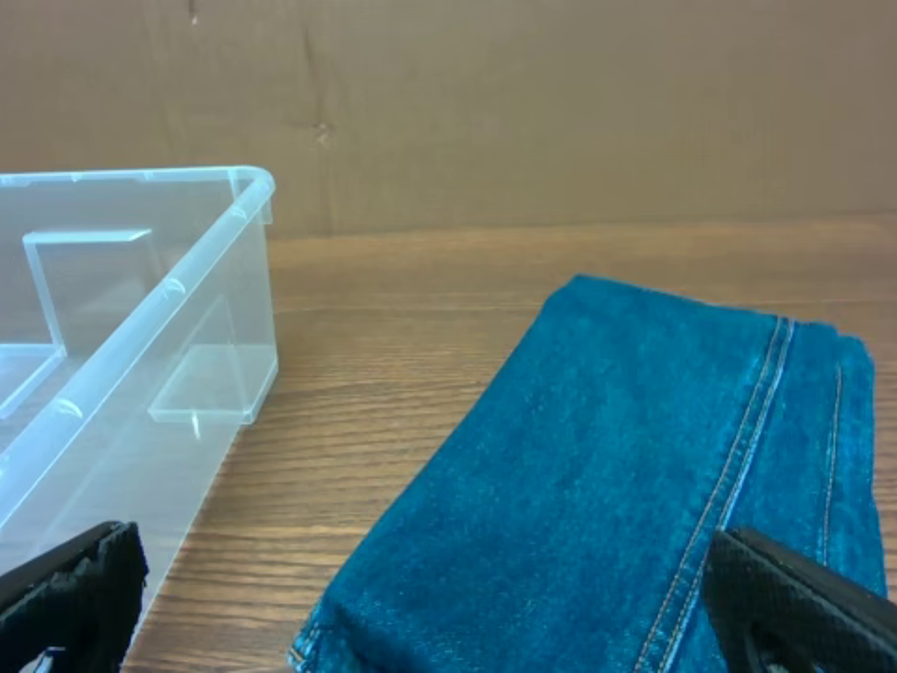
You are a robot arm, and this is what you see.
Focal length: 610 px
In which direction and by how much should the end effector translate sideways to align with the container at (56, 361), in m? 0.273 left
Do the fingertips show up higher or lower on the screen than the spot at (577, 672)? Higher.
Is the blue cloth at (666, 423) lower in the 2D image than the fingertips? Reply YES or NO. NO.
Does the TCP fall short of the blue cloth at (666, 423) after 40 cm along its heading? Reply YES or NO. NO.
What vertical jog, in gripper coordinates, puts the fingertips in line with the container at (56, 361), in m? 0.132 down
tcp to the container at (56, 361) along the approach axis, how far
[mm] 323
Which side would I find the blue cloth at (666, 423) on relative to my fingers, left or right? right
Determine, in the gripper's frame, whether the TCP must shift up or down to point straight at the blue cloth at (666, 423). down
